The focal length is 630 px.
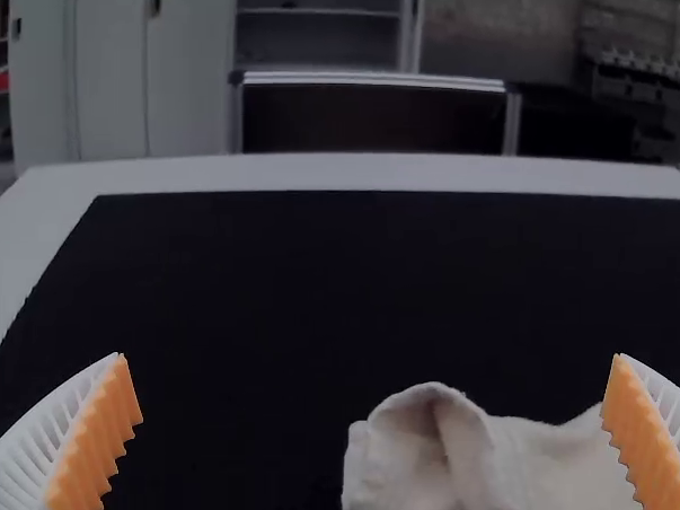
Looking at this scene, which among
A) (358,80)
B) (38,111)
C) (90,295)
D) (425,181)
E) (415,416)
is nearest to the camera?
(415,416)

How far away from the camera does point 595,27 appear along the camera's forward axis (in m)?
3.892

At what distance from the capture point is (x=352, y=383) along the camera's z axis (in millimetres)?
464

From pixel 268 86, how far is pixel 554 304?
1.198m

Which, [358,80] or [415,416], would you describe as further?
[358,80]

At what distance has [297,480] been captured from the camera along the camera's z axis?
366 mm

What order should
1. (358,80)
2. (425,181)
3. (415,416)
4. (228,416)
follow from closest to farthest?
1. (415,416)
2. (228,416)
3. (425,181)
4. (358,80)

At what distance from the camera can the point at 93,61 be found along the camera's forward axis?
3295 mm

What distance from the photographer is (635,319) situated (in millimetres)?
563

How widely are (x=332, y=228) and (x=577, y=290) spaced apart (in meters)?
0.301

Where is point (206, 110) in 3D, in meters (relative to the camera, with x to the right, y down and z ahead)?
(-0.788, -0.850, 3.480)

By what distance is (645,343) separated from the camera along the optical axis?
1.710ft

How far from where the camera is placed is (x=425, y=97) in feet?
5.373

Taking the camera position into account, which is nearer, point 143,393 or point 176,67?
point 143,393

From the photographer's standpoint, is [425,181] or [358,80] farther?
[358,80]

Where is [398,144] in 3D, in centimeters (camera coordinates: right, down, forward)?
(16.0, -30.4, 169.6)

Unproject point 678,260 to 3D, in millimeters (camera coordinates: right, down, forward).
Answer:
(439, 4, 707)

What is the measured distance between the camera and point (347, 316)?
0.557 metres

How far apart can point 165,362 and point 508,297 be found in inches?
13.21

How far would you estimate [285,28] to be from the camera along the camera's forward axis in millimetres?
3739

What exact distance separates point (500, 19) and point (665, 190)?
322.5 cm

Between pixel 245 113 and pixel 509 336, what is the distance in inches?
49.51

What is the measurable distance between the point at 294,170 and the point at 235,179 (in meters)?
0.109
